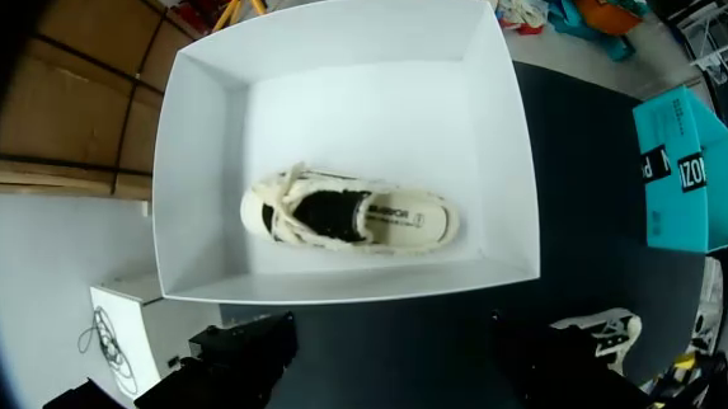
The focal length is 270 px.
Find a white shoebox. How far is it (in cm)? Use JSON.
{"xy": [393, 88], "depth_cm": 34.0}
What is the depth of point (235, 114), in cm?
33.7
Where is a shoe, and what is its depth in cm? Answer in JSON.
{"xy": [300, 206], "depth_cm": 28.9}
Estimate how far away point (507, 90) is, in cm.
22.0
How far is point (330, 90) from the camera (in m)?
0.339
